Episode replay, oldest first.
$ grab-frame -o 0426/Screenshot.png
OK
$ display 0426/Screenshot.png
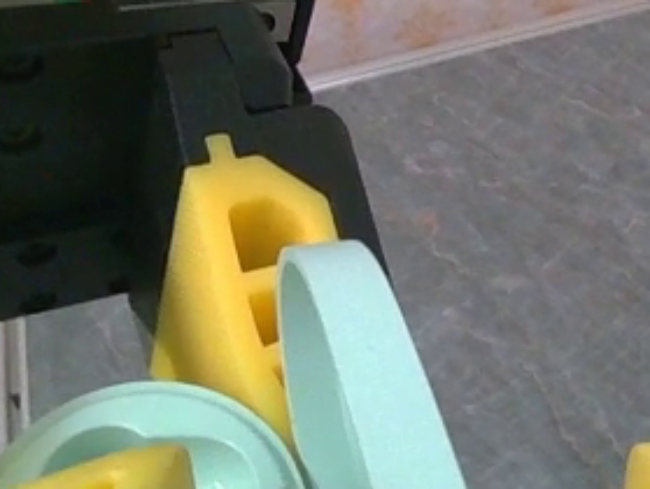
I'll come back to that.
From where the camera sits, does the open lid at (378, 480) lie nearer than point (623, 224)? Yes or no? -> Yes.
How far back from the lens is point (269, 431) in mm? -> Roughly 118 mm.
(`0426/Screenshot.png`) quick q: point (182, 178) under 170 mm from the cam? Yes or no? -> Yes.
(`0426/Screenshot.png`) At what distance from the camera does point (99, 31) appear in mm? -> About 132 mm from the camera.
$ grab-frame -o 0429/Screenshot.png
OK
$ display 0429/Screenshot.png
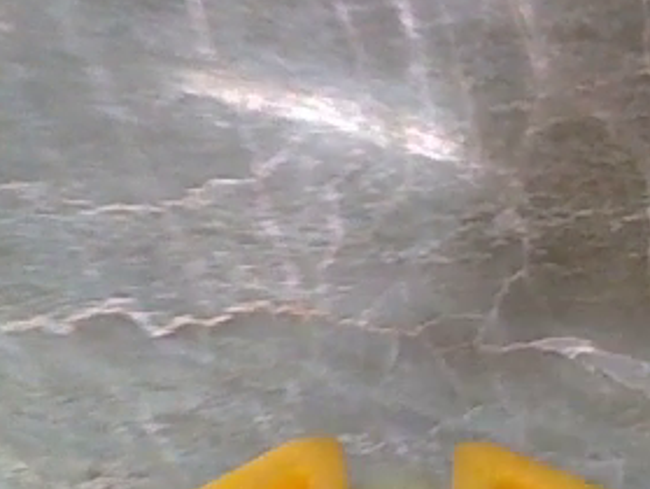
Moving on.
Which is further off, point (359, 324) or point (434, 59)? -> point (359, 324)
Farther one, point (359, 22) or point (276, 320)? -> That would be point (276, 320).
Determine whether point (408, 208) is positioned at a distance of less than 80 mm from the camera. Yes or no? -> No.
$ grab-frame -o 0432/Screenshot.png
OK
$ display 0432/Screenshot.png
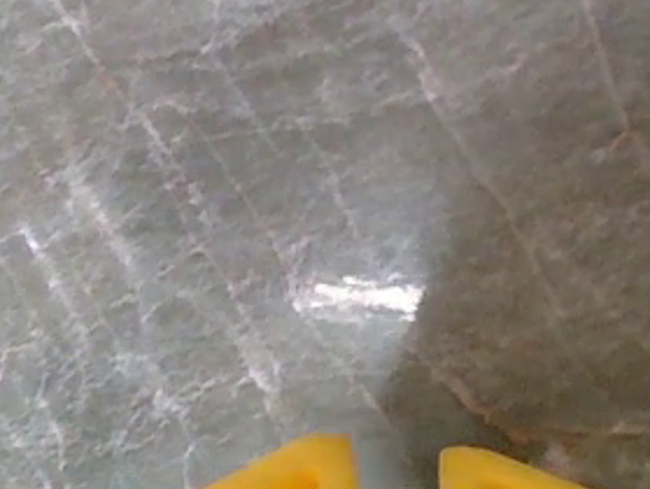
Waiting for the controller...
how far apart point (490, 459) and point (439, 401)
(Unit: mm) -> Estimated: 13 mm.
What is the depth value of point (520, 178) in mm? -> Approximately 83 mm.
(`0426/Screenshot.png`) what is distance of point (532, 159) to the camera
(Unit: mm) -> Point (532, 159) sits about 660 mm away.
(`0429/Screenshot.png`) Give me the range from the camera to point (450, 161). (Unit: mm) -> It's about 105 mm away.
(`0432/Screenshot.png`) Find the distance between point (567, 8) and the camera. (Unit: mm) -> Depth: 74 mm.
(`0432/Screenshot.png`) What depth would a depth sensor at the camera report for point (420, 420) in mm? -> It's about 101 mm away.
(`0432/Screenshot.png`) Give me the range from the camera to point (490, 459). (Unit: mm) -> About 87 mm from the camera.
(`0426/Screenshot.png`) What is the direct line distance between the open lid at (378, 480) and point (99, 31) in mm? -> That's roughly 82 mm.
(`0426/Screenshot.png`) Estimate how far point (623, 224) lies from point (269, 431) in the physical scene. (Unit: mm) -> My estimate is 534 mm.
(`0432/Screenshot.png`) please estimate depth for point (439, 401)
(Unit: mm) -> Its depth is about 99 mm.
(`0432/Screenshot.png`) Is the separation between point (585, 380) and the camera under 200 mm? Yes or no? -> Yes.
